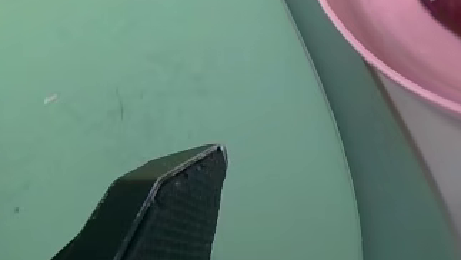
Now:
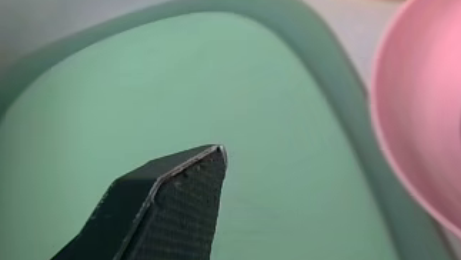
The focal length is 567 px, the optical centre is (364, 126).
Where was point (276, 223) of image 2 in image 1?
[196, 77]
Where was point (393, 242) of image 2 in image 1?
[326, 92]
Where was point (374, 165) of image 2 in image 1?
[308, 14]
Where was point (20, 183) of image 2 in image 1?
out of view
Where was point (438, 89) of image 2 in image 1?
out of view
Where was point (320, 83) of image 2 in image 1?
out of view
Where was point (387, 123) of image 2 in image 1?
out of view
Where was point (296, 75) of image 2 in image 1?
out of view
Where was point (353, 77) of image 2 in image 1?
out of view
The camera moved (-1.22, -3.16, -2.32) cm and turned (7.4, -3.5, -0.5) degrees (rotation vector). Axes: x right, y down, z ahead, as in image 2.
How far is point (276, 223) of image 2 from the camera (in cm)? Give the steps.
Match in image 1: (196, 77)
Lens distortion: small
Without the rotation = (196, 77) rotated by (-7.4, 3.5, 0.5) degrees = (234, 149)
Shift in y = 149 - 223 = -74 px
Pixels from centre = 149 - 126 = 23 px
Depth = (focal length × move down - pixels from centre × move ahead) / shift = (567 × (-3.16) - 23 × (-2.32)) / (-74) = (-1791.72 - (-53.36)) / (-74) = -1738.36 / (-74) = 23.5 cm
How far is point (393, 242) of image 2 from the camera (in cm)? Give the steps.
Match in image 1: (326, 92)
Lens distortion: small
Without the rotation = (326, 92) rotated by (-7.4, 3.5, 0.5) degrees = (361, 165)
Shift in y = 165 - 242 = -77 px
Pixels from centre = 165 - 126 = 39 px
Depth = (focal length × move down - pixels from centre × move ahead) / shift = (567 × (-3.16) - 39 × (-2.32)) / (-77) = (-1791.72 - (-90.48)) / (-77) = -1701.24 / (-77) = 22.1 cm
